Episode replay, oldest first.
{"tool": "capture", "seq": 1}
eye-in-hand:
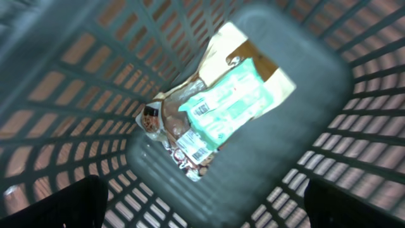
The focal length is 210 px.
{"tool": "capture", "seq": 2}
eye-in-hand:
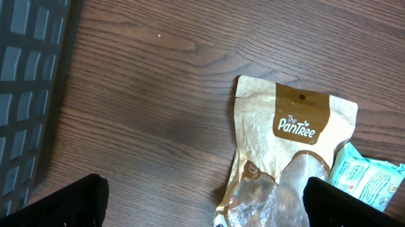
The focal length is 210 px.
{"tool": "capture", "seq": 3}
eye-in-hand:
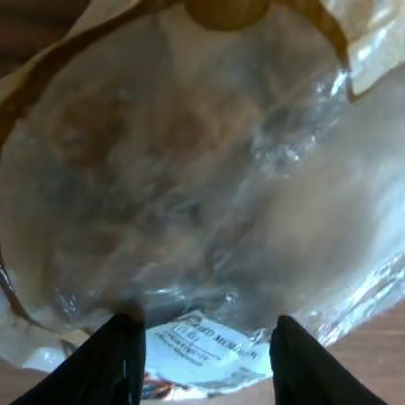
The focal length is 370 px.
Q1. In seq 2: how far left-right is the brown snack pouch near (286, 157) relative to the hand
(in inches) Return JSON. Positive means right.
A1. {"right_in": 3.6}

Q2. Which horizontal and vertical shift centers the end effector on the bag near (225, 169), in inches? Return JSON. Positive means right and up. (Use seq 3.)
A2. {"right_in": 0.2, "up_in": 1.5}

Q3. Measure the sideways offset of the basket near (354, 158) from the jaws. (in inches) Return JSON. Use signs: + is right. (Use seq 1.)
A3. {"right_in": 6.7}

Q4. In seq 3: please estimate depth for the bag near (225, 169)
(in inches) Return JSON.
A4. {"result_in": 3.8}

